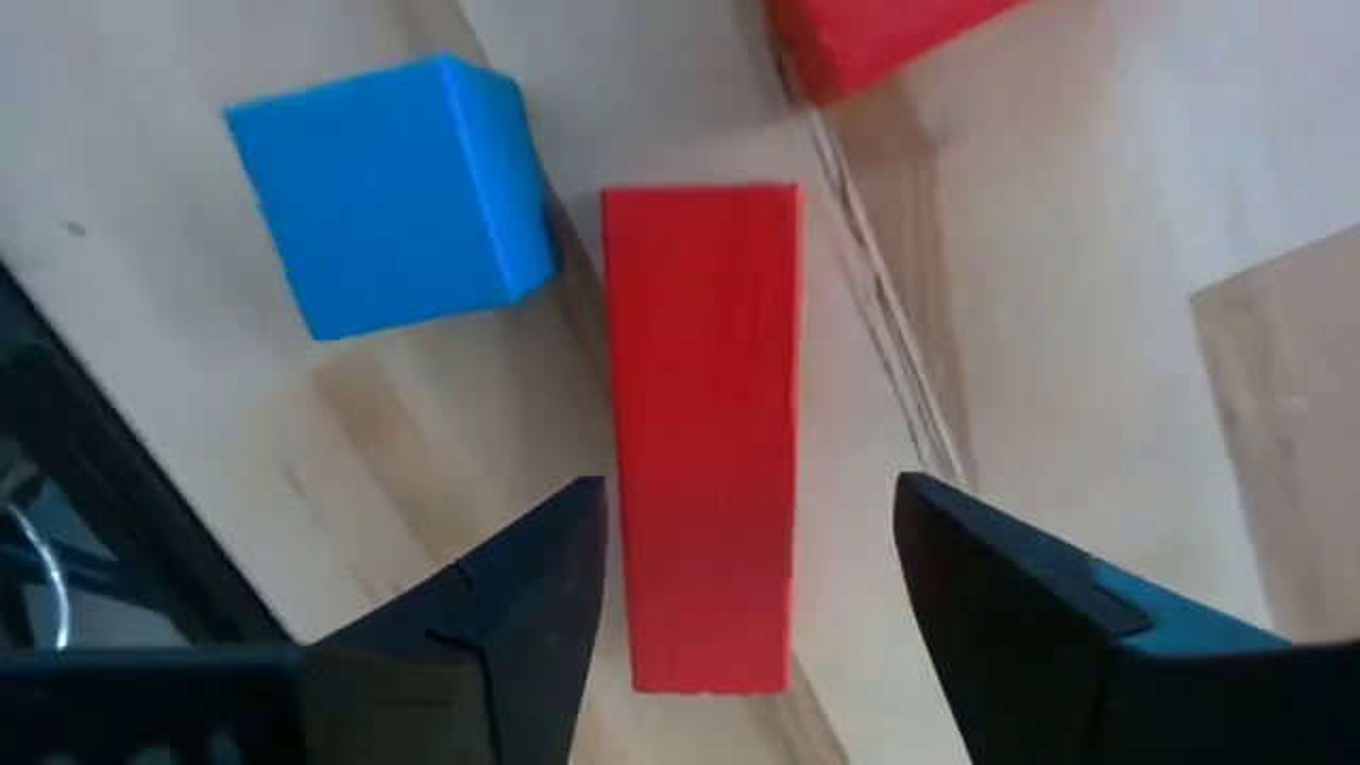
The real-world width of the blue cube is close to 0.039 m.
Measured from the camera, the blue cube is 0.085 m away.
Seen from the camera, the red bar lies at a depth of 0.108 m.
